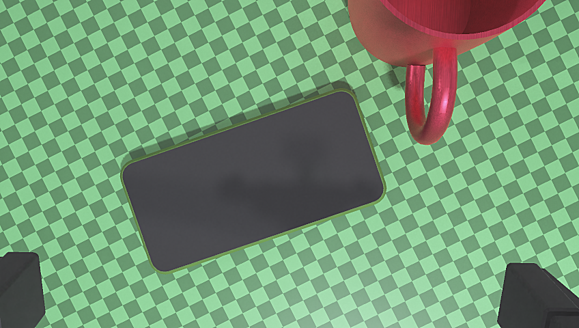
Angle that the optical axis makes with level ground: 88°
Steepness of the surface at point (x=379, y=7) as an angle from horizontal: 90°
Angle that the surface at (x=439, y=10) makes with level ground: 0°
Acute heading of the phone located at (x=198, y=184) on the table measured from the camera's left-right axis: 19°
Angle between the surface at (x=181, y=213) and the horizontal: 0°
